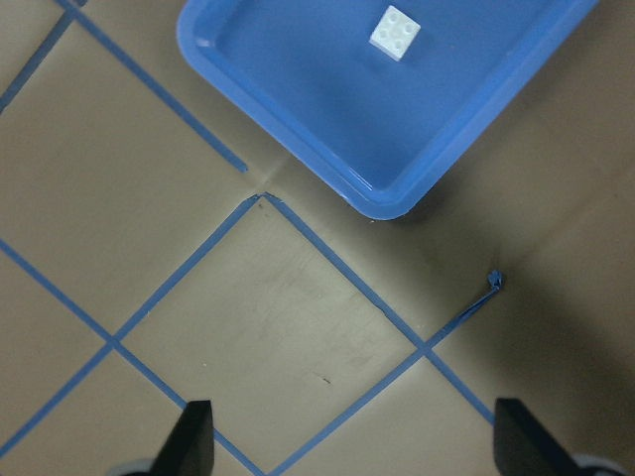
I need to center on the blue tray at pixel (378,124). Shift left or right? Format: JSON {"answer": "right"}
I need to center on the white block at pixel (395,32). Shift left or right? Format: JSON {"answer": "right"}
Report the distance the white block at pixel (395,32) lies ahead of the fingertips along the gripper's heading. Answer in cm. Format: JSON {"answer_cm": 27}
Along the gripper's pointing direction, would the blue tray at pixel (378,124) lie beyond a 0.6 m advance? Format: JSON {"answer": false}
